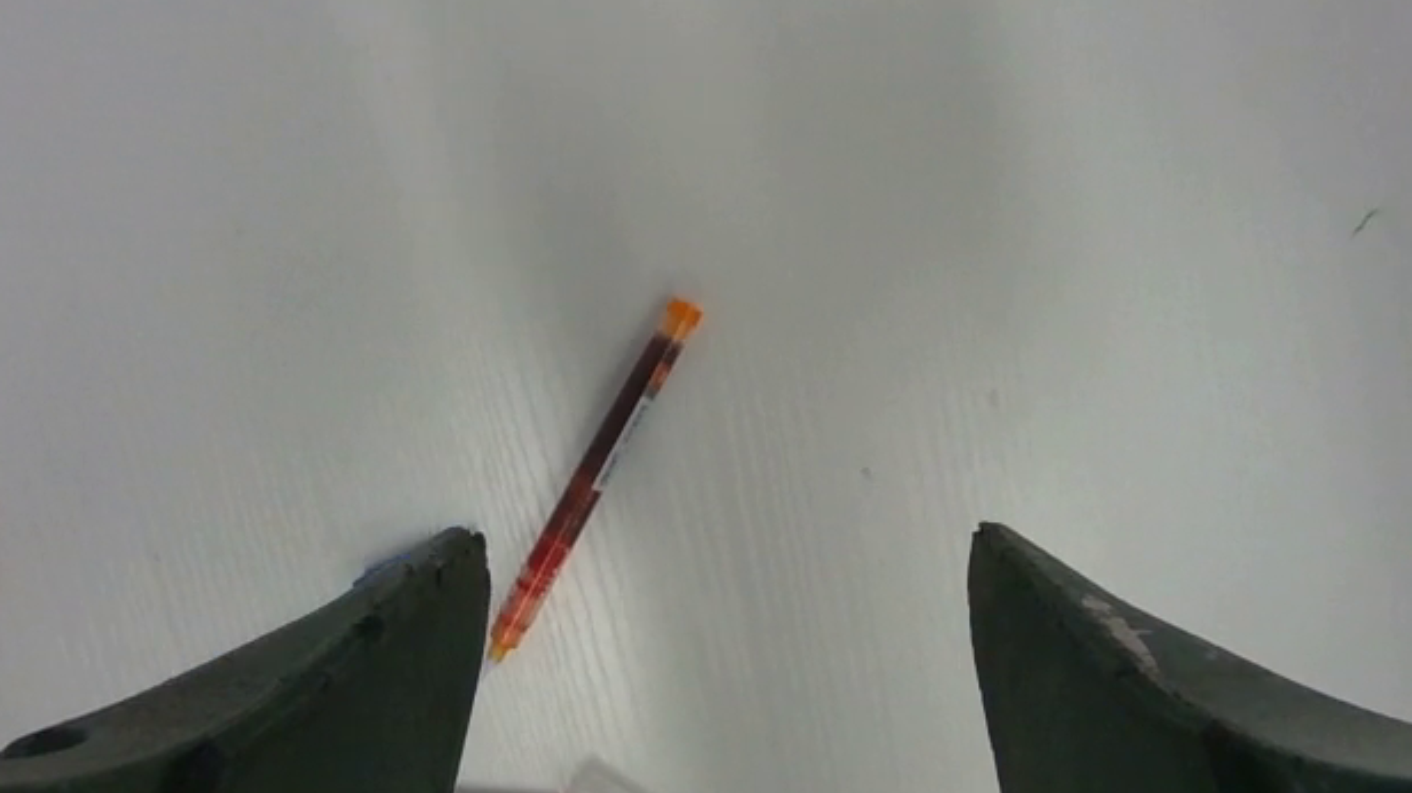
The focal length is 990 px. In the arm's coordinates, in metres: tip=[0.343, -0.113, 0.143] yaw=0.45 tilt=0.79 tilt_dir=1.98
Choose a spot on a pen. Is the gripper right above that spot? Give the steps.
Pen: pixel (555, 539)
Spot straight below the gripper: (709, 437)
Error right in the image ≈ -0.044 m
Error up in the image ≈ -0.029 m
Image right, in the arm's axes = (cos(yaw), sin(yaw)) = (cos(0.45), sin(0.45)) = (0.900, 0.435)
Image up, in the arm's axes = (-sin(yaw), cos(yaw)) = (-0.435, 0.900)
Move = error right × image right + error up × image up = -0.044 × (0.900, 0.435) + (-0.029) × (-0.435, 0.900) = (-0.027, -0.045) m
New position = tip + move = (0.343, -0.113) + (-0.027, -0.045) = (0.316, -0.158) m
Length of the move = √((-0.027)² + (-0.045)²) = 0.052 m
Lined up (within 0.02 m)? 0.052 ≥ 0.02, so no
